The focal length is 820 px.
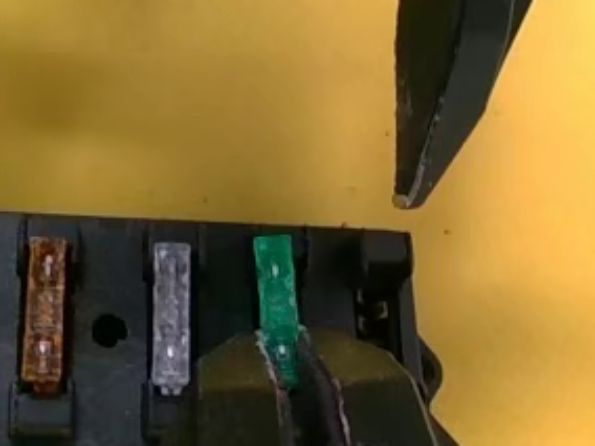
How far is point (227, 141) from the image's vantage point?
154 millimetres

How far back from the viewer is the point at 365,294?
0.392 ft

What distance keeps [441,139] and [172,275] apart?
47mm

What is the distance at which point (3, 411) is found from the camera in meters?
0.101

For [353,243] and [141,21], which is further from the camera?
[141,21]

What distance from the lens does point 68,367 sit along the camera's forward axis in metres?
0.104

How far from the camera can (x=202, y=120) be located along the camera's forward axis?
15.4 centimetres

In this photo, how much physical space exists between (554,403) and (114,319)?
0.269 ft

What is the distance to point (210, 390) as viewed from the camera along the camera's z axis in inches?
3.06

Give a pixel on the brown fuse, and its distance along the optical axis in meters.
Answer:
(47, 317), 0.102 meters

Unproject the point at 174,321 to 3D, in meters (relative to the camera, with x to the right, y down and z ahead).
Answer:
(-0.016, 0.013, 0.107)

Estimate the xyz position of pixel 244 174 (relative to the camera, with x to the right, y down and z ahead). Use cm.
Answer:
(-1.0, -0.8, 15.2)

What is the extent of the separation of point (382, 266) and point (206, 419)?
51mm

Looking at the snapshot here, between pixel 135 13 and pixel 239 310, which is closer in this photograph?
pixel 239 310

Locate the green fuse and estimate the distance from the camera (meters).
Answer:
(271, 281), 0.112 meters

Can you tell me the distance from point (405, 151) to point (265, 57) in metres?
0.042

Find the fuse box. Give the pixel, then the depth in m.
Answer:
[76, 413], 0.103 m

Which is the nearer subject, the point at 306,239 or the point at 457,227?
the point at 306,239

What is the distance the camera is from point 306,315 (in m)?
0.117

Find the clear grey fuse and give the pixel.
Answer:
(168, 321)

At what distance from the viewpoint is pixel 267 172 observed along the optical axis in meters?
0.153
